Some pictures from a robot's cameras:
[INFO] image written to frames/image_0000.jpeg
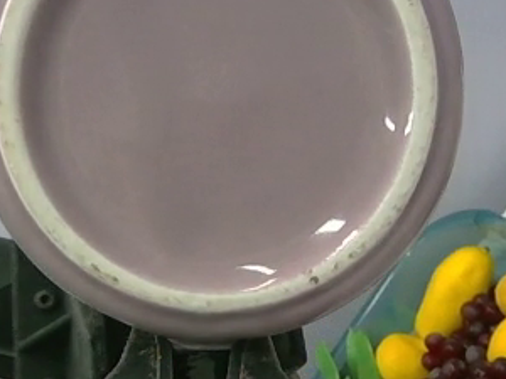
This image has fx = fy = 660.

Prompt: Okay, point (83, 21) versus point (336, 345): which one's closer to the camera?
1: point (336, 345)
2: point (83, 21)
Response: 2: point (83, 21)

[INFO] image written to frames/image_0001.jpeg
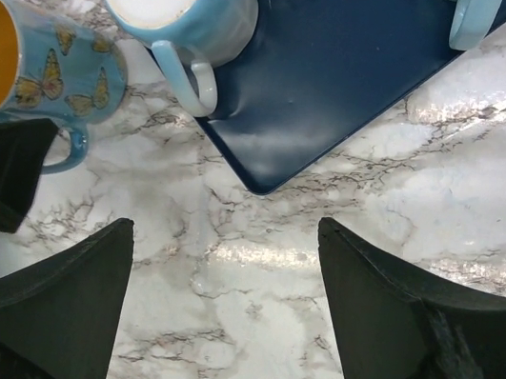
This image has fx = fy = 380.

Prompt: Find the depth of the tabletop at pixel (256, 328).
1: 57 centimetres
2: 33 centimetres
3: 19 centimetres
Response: 2: 33 centimetres

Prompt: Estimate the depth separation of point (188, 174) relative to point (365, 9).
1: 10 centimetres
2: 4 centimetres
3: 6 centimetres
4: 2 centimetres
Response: 3: 6 centimetres

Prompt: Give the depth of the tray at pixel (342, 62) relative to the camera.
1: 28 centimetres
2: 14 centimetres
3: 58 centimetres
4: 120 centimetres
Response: 1: 28 centimetres

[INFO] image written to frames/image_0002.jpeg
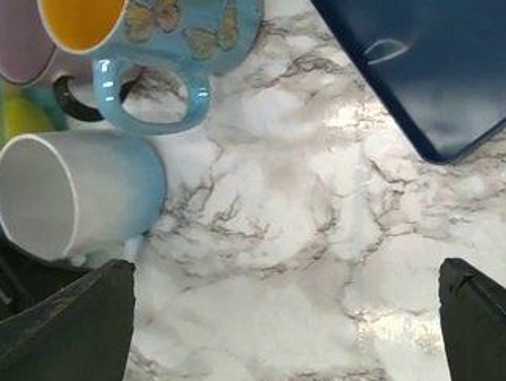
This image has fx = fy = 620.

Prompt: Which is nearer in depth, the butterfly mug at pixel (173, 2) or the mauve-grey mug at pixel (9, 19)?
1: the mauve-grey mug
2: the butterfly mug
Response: 2: the butterfly mug

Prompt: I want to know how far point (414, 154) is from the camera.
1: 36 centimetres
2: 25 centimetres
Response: 1: 36 centimetres

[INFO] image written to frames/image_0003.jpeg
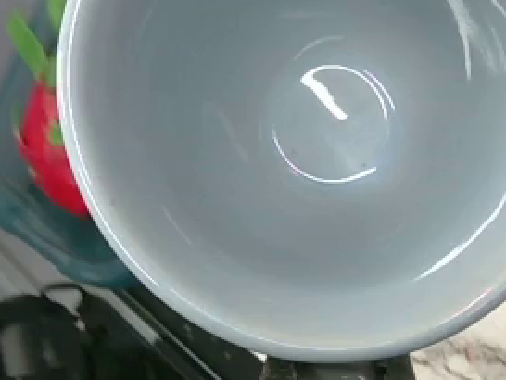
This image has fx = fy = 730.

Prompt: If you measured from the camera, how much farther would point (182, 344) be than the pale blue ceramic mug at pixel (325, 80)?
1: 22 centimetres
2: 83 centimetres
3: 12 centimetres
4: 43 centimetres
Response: 4: 43 centimetres

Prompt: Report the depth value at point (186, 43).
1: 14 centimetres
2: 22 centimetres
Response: 1: 14 centimetres

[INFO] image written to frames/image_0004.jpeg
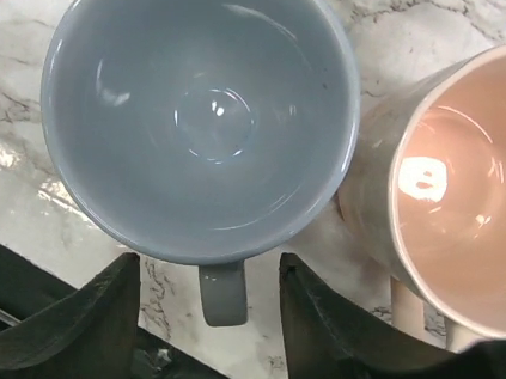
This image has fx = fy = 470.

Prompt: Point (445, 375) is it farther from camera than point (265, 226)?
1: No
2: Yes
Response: 1: No

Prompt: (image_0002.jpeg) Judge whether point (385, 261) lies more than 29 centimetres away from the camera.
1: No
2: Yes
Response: 2: Yes

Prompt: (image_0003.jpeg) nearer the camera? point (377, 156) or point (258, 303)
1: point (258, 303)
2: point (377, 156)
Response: 1: point (258, 303)

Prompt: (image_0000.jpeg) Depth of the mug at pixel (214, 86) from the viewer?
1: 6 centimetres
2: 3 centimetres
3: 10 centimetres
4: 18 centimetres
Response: 3: 10 centimetres

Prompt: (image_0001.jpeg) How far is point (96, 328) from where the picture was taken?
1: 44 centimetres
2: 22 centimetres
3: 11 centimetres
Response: 3: 11 centimetres

